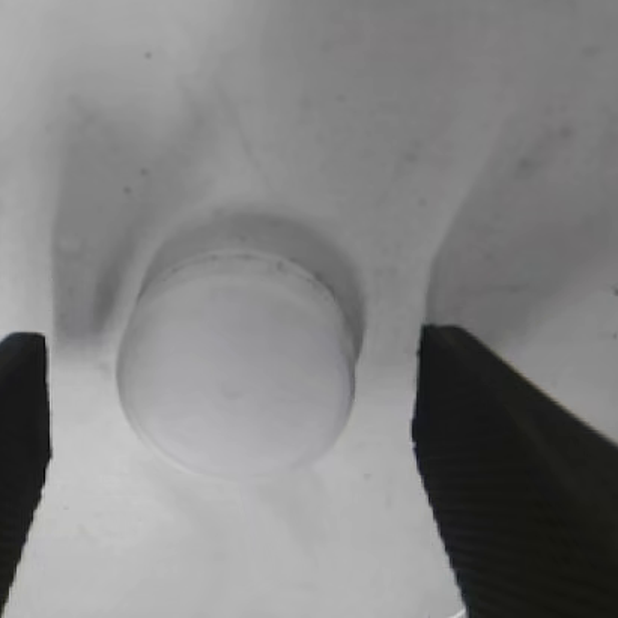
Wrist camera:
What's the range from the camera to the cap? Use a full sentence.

The range from the camera to the cap is 116 mm.

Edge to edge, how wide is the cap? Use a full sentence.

The real-world width of the cap is close to 38 mm.

